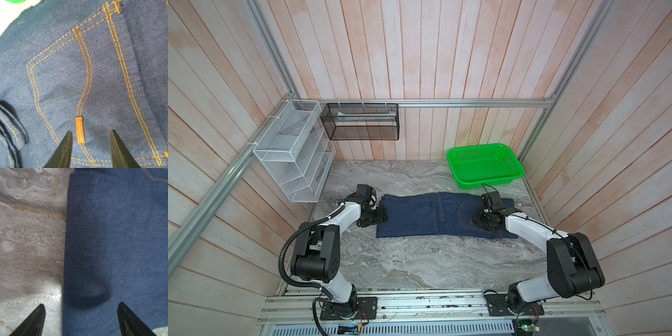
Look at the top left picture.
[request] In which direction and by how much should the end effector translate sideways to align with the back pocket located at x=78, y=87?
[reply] 1.3 cm left
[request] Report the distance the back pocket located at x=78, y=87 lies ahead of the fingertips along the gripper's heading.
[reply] 4.0 cm
